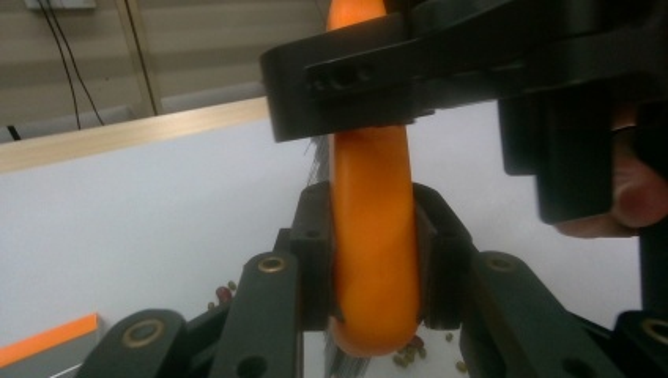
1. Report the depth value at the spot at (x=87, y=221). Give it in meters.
0.258m
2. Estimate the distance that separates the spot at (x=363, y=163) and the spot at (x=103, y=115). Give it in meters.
1.453m
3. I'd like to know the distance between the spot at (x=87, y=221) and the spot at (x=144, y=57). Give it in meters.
1.207m
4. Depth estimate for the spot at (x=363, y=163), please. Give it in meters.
0.089m
